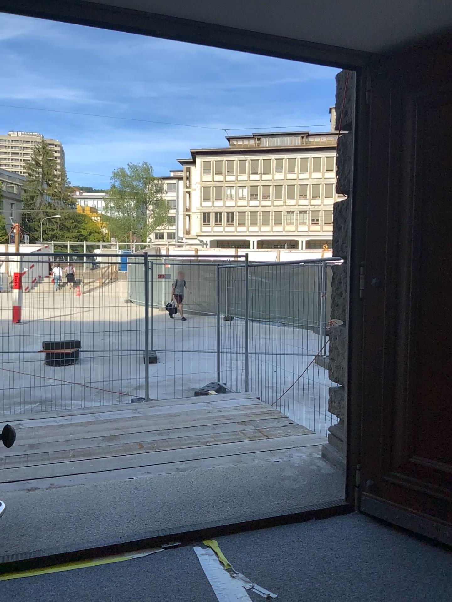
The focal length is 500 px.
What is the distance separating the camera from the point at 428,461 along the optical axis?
2887mm

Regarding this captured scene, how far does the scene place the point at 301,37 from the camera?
291cm

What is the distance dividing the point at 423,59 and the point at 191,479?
312 centimetres

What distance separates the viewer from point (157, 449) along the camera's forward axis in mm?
4277

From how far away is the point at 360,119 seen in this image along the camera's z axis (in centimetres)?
315

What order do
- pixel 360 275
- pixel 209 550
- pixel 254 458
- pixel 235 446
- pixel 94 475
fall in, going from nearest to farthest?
pixel 209 550 → pixel 360 275 → pixel 94 475 → pixel 254 458 → pixel 235 446

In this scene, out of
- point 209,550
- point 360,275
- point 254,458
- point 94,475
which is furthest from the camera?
point 254,458

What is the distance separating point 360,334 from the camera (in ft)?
10.7

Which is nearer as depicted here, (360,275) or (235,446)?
(360,275)

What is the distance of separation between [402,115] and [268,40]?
901mm

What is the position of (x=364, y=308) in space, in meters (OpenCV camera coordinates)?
(0.89, 0.09, 3.20)

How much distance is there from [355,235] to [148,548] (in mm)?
2271

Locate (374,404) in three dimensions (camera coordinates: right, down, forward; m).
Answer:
(0.93, 0.69, 3.14)

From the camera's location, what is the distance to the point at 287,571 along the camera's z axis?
8.63 feet

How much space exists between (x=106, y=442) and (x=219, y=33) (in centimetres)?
335

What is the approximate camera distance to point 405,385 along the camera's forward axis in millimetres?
2973

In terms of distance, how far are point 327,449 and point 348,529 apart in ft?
3.68

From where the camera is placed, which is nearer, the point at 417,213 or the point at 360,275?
the point at 417,213

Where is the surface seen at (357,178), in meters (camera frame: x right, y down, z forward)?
(0.85, -0.74, 3.20)

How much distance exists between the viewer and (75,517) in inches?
121

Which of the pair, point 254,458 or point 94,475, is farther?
point 254,458

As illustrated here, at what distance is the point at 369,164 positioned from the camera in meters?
3.12

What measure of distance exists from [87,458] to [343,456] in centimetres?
203
